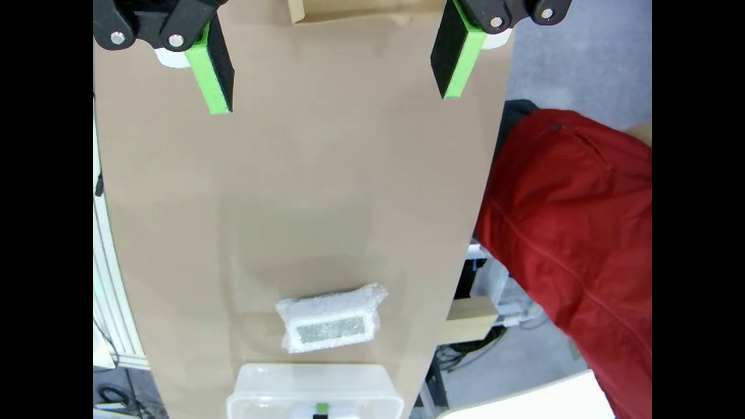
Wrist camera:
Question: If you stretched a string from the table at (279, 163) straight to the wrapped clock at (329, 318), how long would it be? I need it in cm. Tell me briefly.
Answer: The Euclidean distance from the table at (279, 163) to the wrapped clock at (329, 318) measures 25.4 cm.

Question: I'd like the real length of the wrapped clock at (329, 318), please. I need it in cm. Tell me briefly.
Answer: Measured along its longest side, the wrapped clock at (329, 318) is about 15.3 cm.

